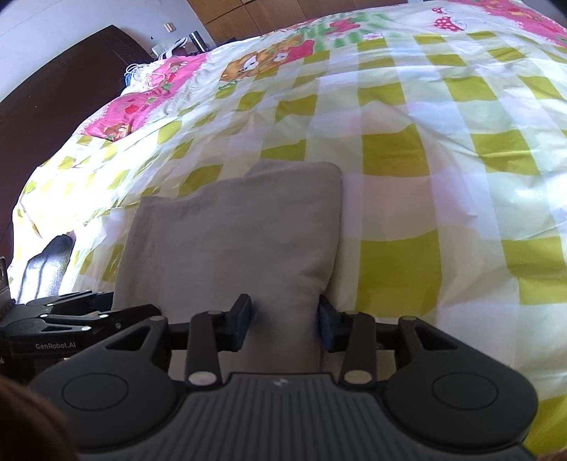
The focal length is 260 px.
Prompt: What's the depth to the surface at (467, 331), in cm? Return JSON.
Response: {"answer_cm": 9.7}

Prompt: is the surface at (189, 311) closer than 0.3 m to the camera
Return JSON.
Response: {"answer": true}

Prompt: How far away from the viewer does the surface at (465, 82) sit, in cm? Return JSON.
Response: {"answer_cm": 21.2}

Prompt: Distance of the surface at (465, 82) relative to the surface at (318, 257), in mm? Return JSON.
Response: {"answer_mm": 283}

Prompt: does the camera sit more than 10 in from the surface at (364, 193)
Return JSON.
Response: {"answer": false}

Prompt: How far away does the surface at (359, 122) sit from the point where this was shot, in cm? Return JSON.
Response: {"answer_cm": 24.0}

